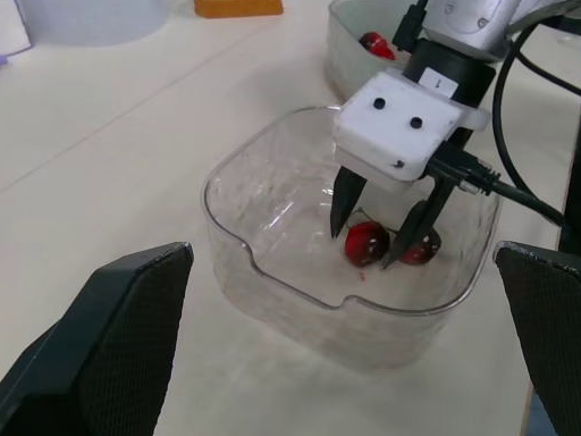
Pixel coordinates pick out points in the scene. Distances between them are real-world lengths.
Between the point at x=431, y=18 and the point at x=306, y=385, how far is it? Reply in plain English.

I get 0.201 m.

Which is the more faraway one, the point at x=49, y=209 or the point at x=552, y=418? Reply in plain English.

The point at x=49, y=209, it's more distant.

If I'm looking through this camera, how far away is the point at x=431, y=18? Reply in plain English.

Its depth is about 0.217 m.

